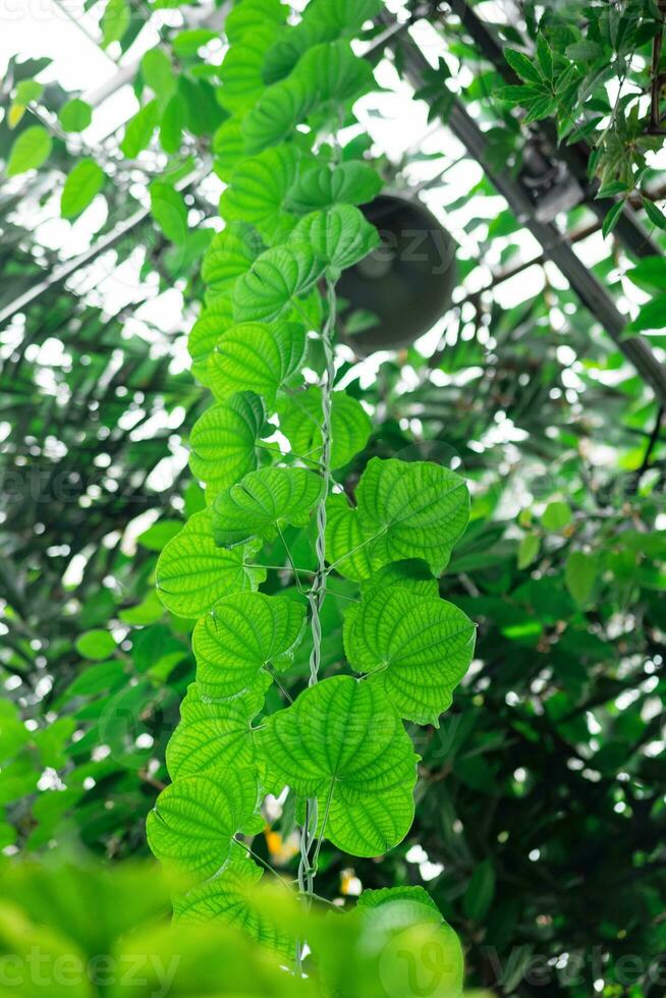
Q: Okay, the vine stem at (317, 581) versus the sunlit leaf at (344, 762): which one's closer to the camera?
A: Looks like the sunlit leaf.
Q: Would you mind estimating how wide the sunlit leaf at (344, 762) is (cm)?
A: I'd put it at 11.5 centimetres.
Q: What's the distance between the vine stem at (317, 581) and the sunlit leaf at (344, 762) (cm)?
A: roughly 19.3 centimetres
